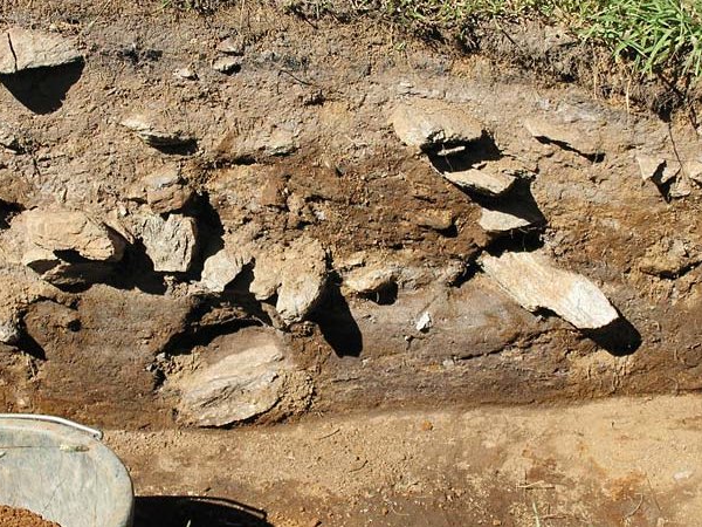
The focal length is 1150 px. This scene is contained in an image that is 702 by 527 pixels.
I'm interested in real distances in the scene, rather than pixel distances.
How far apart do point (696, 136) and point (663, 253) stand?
379 millimetres

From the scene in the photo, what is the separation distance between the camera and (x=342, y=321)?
3732 millimetres

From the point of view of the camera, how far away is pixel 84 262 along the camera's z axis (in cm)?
360

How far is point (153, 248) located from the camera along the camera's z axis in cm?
360

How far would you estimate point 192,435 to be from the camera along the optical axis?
383 cm

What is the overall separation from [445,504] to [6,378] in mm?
1501

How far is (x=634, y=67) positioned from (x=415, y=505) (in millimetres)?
1474

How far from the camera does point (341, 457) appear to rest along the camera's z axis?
3.70 metres

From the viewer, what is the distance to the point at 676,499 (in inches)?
136

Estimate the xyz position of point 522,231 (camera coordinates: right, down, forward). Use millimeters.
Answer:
(537, -101, 3613)

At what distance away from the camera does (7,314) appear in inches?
145

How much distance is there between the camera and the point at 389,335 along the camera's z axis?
373cm

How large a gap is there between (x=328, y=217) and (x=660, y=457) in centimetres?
127

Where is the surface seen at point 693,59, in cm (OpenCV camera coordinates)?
(101, -60, 341)

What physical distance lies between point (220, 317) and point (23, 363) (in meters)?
0.67

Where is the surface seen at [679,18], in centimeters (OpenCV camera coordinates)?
(96, -72, 338)

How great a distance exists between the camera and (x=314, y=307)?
3622 mm

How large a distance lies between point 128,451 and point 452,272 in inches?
48.0
